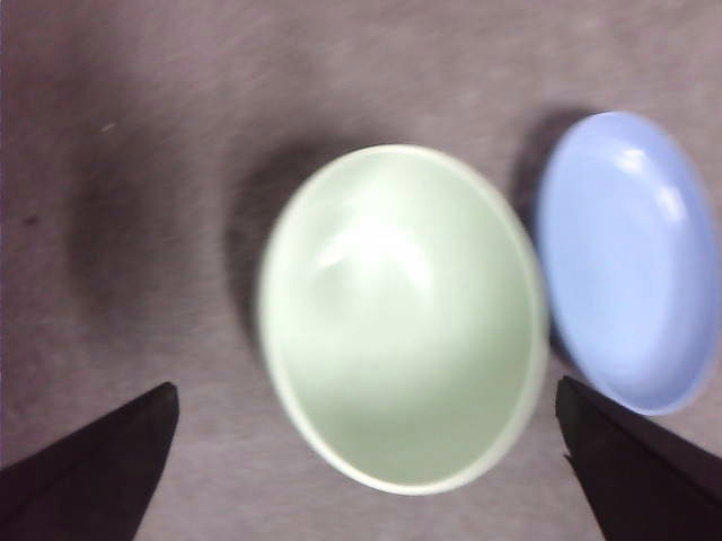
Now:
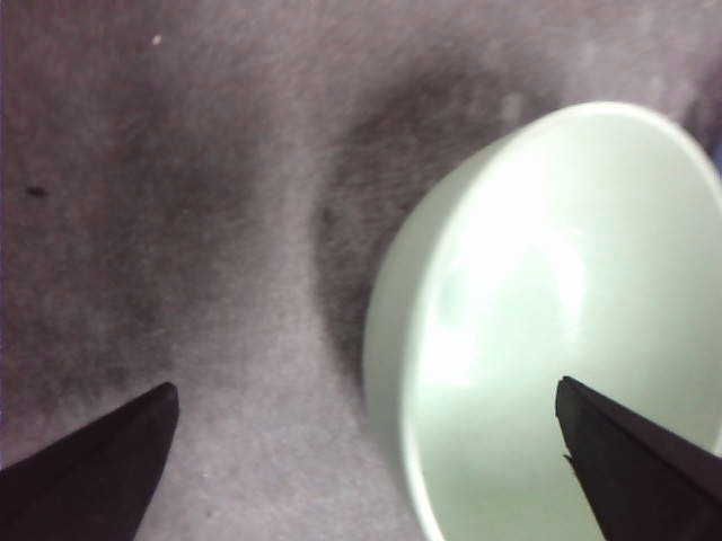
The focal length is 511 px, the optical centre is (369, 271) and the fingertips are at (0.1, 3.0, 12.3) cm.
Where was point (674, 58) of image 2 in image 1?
[499, 122]
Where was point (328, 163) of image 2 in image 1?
[232, 200]
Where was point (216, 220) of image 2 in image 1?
[152, 237]
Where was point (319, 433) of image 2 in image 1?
[238, 390]
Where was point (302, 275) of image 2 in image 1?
[217, 275]
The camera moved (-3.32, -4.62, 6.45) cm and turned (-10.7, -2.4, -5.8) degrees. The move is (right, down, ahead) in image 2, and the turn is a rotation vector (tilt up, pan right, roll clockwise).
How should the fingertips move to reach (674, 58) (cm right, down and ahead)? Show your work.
Match in image 1: (499, 122)
Lens distortion: small
Without the rotation = (499, 122) rotated by (10.7, 2.4, 5.8) degrees = (554, 25)
Parallax in x = 554 - 674 = -120 px
Pixels from centre = 554 - 369 = 185 px
Depth = (focal length * move right - pixels from centre * move ahead) / parallax = (511 * (-3.32) - 185 * 6.45) / (-120) = (-1696.52 - 1193.25) / (-120) = -2889.77 / (-120) = 24.1 cm
Right of the camera = (x - centre x) * depth / focal length = (674 - 369) * 24.1 / 511 = 14.4 cm
Down from the camera = (y - centre y) * depth / focal length = (58 - 271) * 24.1 / 511 = -10.0 cm
From the fingertips = (right, down, depth) - fingertips = (14.4, -10.0, 24.1) - (0.1, 3.0, 12.3) = (14.3, -13.0, 11.8) cm
Between the fingers? no
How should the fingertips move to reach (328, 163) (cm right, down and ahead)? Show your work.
Match in image 1: (232, 200)
Lens distortion: small
Without the rotation = (232, 200) rotated by (10.7, 2.4, 5.8) degrees = (262, 87)
Parallax in y = 87 - 163 = -76 px
Pixels from centre = 87 - 271 = -184 px
Depth = (focal length * move down - pixels from centre * move ahead) / parallax = (511 * (-4.62) - (-184) * 6.45) / (-76) = (-2360.82 - (-1186.8)) / (-76) = -1174.02 / (-76) = 15.4 cm
Right of the camera = (x - centre x) * depth / focal length = (328 - 369) * 15.4 / 511 = -1.2 cm
Down from the camera = (y - centre y) * depth / focal length = (163 - 271) * 15.4 / 511 = -3.3 cm
From the fingertips = (right, down, depth) - fingertips = (-1.2, -3.3, 15.4) - (0.1, 3.0, 12.3) = (-1.3, -6.3, 3.1) cm
Between the fingers? no
